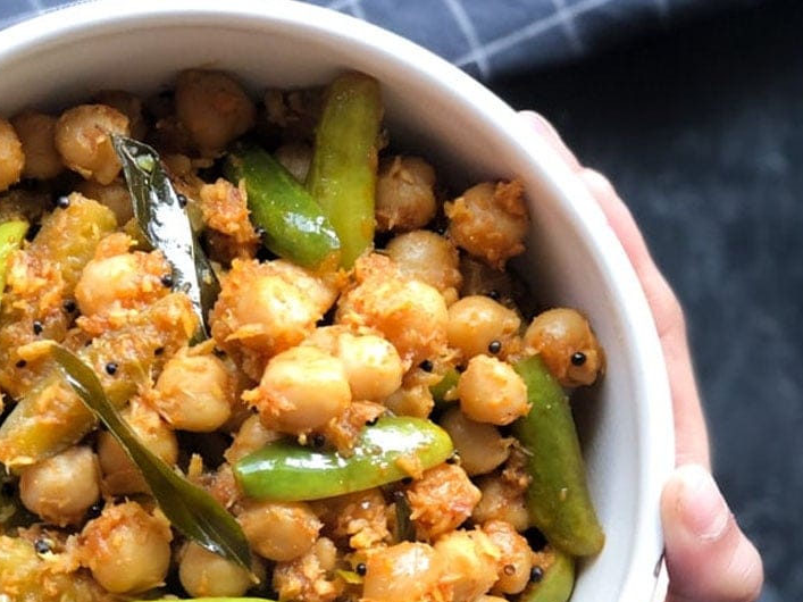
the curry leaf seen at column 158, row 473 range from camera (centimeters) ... 35.1
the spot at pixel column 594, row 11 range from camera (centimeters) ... 50.7
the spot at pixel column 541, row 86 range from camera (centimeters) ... 52.5
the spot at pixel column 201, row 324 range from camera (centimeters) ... 36.6
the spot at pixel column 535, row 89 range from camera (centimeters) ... 52.4
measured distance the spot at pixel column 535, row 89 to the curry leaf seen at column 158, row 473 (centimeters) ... 21.6
